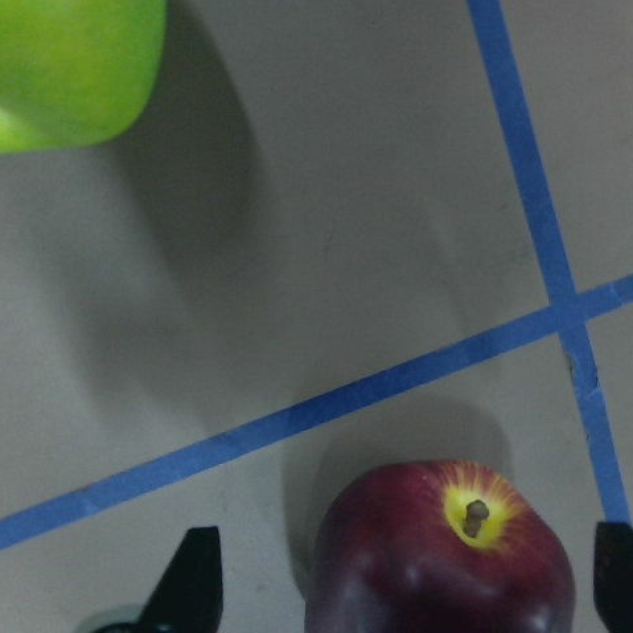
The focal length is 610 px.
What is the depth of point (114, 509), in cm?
19.7
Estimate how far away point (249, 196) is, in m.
0.183
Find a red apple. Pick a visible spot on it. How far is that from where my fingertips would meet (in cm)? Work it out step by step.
Where the fingertips would meet: at (403, 538), depth ≈ 16.0 cm
Red apple: at (430, 546), depth ≈ 16.2 cm
Forward = object depth - fingertip depth = 16.2 - 16.0 = 0.2 cm
Right of the fingertips ≈ 0.7 cm
Down from the fingertips ≈ 0.3 cm
Distance = √(forward² + right² + down²) = √(0.2² + 0.7² + 0.3²) = 0.8 cm
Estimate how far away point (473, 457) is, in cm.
21.7
